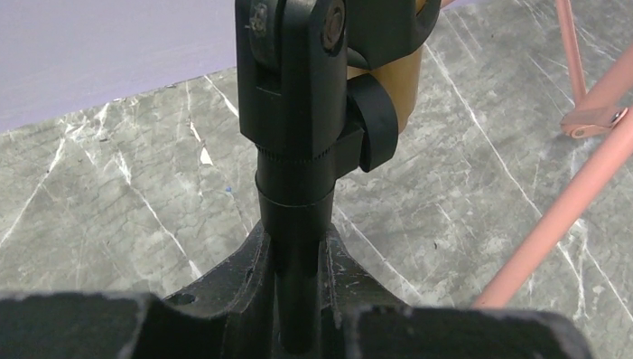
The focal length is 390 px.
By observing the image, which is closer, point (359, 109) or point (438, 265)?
point (359, 109)

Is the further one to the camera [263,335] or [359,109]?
[359,109]

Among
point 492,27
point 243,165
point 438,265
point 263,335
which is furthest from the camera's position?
point 492,27

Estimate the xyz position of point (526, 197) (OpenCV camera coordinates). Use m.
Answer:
(0.169, 0.015, 0.312)

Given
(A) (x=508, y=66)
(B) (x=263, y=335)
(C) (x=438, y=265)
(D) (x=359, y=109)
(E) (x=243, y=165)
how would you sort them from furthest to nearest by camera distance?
(A) (x=508, y=66), (E) (x=243, y=165), (C) (x=438, y=265), (D) (x=359, y=109), (B) (x=263, y=335)

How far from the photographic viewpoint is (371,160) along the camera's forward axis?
0.122 meters

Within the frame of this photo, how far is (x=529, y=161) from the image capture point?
13.16 inches

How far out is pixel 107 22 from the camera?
28.7 centimetres

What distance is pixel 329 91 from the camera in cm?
9.2

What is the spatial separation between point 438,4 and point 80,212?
10.22 inches

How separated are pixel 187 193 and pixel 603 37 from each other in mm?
505

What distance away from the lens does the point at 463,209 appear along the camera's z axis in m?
0.299

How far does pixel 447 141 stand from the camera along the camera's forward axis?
0.339 meters

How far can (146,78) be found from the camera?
1.089 ft

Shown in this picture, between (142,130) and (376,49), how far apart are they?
0.254 meters

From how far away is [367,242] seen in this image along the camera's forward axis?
0.275 meters

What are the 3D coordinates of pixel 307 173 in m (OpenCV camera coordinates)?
(-0.002, -0.002, 0.105)

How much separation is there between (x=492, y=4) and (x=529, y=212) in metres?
0.305

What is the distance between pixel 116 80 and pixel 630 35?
57.5cm

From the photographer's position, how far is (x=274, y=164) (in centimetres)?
10.5

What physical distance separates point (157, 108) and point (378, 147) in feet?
0.861

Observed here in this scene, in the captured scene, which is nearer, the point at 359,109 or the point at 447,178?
the point at 359,109

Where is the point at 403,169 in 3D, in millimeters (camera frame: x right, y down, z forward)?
(70, -8, 316)
